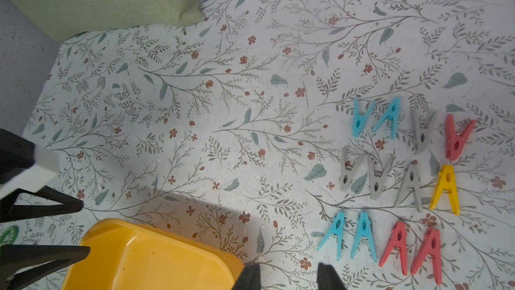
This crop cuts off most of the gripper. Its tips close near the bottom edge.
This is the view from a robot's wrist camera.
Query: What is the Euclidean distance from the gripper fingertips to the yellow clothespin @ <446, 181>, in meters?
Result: 0.254 meters
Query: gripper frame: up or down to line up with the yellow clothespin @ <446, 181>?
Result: down
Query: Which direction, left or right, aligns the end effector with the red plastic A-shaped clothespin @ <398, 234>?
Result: right
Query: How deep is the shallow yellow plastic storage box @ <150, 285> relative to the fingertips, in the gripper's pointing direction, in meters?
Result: 0.141 meters
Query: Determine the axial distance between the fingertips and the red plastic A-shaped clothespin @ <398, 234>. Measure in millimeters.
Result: 134 millimeters
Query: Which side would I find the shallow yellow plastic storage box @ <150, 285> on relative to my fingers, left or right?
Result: left
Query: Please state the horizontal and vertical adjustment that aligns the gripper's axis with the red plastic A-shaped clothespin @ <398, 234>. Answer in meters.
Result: 0.136 meters to the right, then 0.109 meters down
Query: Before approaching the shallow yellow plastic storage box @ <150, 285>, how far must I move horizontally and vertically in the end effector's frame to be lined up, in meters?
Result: 0.209 meters to the left, then 0.216 meters down
